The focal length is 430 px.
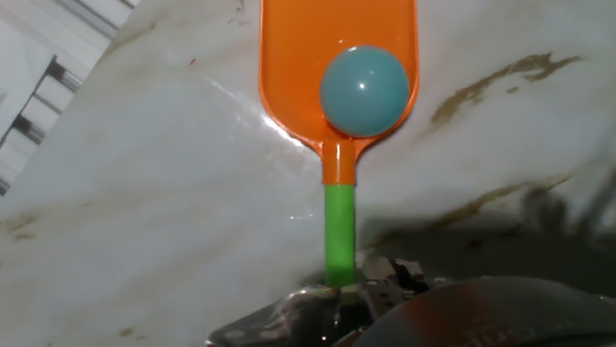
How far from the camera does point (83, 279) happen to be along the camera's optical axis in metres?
0.309

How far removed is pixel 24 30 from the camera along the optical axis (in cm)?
30.6

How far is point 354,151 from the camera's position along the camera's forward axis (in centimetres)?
28.1

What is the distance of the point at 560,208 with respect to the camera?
0.304m

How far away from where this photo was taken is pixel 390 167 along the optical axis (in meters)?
0.305

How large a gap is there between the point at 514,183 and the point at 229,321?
221 millimetres

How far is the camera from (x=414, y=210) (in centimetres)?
30.5

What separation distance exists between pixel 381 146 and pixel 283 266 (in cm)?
10.9

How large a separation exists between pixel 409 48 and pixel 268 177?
0.429 ft

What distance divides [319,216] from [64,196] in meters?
0.179

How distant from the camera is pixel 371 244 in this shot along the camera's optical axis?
12.04 inches

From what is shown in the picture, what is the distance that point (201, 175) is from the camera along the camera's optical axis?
0.306m

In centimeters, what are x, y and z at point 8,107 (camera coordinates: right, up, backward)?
(-21.6, 4.8, -30.7)

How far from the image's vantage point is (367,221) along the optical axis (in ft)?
1.002

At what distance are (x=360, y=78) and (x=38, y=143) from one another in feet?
0.757

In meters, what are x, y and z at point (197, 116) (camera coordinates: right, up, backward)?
(-0.082, 0.042, -0.305)

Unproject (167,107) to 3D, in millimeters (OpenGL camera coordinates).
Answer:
(-102, 48, -306)

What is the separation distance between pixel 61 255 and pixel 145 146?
0.097 m
